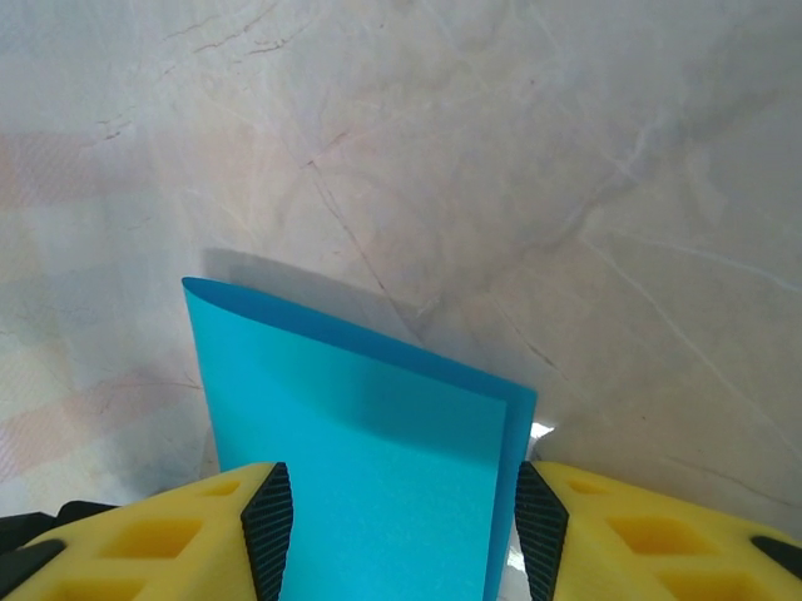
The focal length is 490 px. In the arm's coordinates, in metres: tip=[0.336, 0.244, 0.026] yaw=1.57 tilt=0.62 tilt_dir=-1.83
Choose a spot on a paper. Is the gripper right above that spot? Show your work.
Paper: at (364, 427)
Going straight down, the gripper lands at: (434, 457)
Error right in the image ~ -0.018 m
Error up in the image ~ 0.002 m
Image right, in the arm's axes = (cos(yaw), sin(yaw)) = (cos(1.57), sin(1.57)) = (0.001, 1.000)
Image up, in the arm's axes = (-sin(yaw), cos(yaw)) = (-1.000, 0.001)
Move = error right * image right + error up * image up = -0.018 * (0.001, 1.000) + 0.002 * (-1.000, 0.001) = (-0.002, -0.018) m
New position = tip + move = (0.336, 0.244) + (-0.002, -0.018) = (0.334, 0.226) m
Length of the move = sqrt((-0.002)**2 + (-0.018)**2) = 0.018 m
Lined up (within 0.02 m)? 0.018 < 0.02, so yes
